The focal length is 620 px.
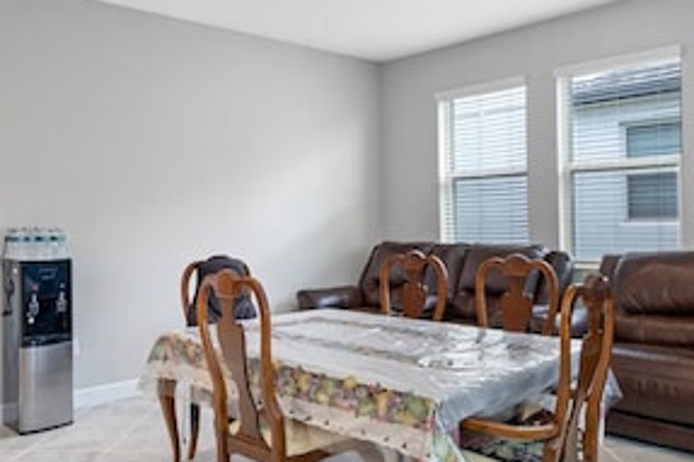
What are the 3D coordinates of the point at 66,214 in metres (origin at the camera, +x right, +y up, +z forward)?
(-1.89, 0.11, 4.18)

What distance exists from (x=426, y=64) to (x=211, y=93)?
2.08 m

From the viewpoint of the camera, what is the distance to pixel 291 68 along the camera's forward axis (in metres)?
5.47

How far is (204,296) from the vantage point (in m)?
2.28

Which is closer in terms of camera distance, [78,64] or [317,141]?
[78,64]

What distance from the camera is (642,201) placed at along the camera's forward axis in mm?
4513

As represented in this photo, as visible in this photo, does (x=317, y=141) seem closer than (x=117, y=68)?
No

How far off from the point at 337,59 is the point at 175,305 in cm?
275

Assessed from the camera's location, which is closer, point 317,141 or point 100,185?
point 100,185

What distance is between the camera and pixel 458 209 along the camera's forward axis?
573 centimetres

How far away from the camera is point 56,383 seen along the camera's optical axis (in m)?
3.80

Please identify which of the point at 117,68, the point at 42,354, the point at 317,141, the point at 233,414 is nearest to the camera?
the point at 233,414

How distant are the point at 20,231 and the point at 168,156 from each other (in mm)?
1183

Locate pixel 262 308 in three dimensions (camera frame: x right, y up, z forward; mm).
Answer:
(-285, -259, 2078)

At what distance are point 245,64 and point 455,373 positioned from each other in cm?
380

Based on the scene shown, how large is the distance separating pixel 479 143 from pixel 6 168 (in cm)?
370

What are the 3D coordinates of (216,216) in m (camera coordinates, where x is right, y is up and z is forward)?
(-1.04, 0.11, 4.95)

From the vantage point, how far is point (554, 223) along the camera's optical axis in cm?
492

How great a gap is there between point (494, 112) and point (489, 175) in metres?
0.54

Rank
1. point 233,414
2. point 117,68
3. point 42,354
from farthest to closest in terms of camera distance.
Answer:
point 117,68 → point 42,354 → point 233,414

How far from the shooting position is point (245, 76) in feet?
16.9

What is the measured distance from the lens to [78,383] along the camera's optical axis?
421cm

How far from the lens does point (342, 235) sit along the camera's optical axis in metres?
5.89
